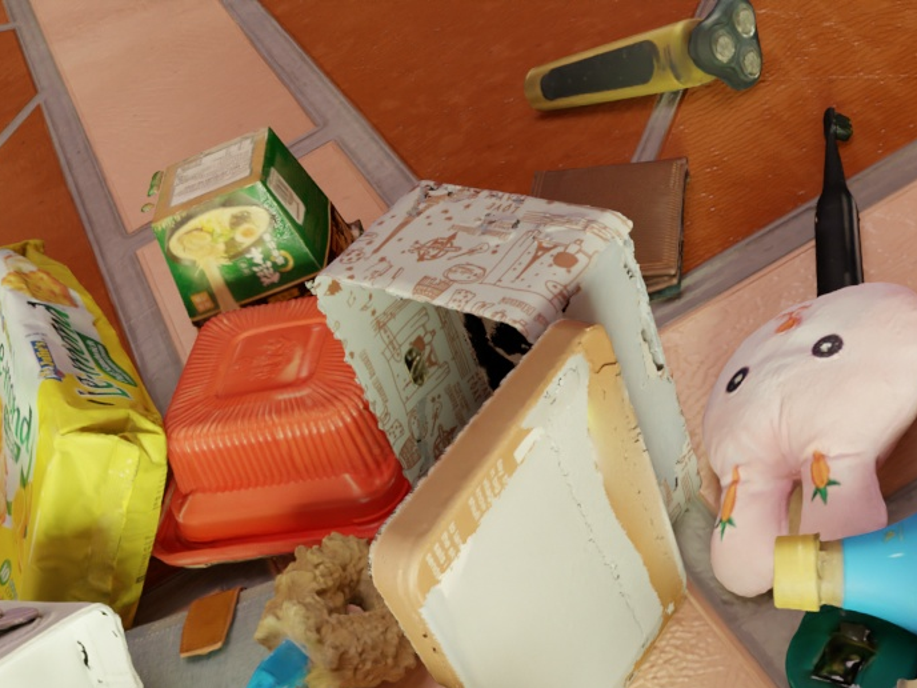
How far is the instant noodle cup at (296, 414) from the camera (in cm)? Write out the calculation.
Edges: (280, 301), (280, 554)
True span ≈ 14.5 cm
Span in pixels = 554 - 301 = 253 px
Focal length ≈ 1220 px
Distance = focal length × true span / span in pixels = 1220 × 14.5 / 253 = 69.9 cm
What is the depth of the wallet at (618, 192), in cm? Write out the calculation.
Edges: (530, 191), (685, 191)
True span ≈ 9.5 cm
Span in pixels = 685 - 530 = 155 px
Distance = focal length × true span / span in pixels = 1220 × 9.5 / 155 = 74.8 cm
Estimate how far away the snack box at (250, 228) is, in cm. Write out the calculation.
Edges: (180, 298), (352, 226)
True span ≈ 12.3 cm
Span in pixels = √((352 - 180)² + (298 - 226)²) = 186 px
Distance = focal length × true span / span in pixels = 1220 × 12.3 / 186 = 80.7 cm
